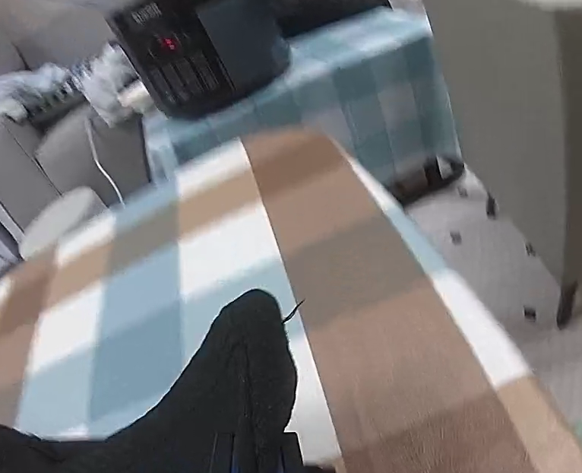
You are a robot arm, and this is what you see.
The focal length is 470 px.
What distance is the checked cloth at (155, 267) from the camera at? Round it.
Depth: 33 cm.
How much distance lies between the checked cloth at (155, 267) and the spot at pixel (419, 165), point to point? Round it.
approx 76 cm
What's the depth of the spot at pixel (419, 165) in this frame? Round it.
I'd say 96 cm.
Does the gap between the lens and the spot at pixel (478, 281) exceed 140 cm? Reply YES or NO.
NO
